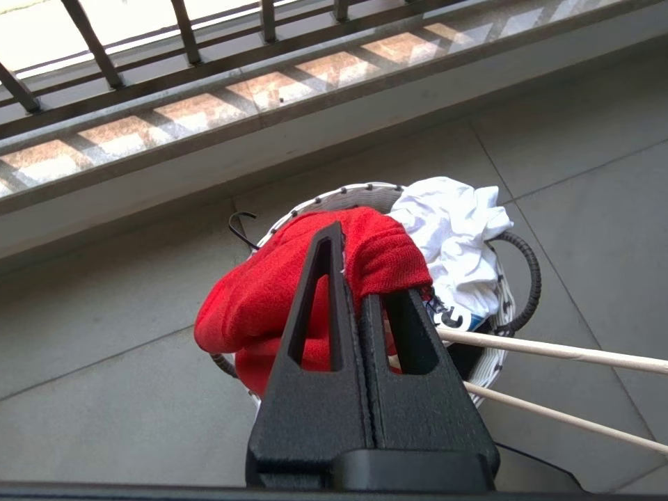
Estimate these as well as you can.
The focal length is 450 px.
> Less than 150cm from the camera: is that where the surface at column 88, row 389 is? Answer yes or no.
yes
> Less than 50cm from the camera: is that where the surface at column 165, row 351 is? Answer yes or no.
no
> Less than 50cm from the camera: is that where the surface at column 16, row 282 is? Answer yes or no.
no
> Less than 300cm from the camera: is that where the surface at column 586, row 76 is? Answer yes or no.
yes
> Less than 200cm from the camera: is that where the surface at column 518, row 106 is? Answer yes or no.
yes
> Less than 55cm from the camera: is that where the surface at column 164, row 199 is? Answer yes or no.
no
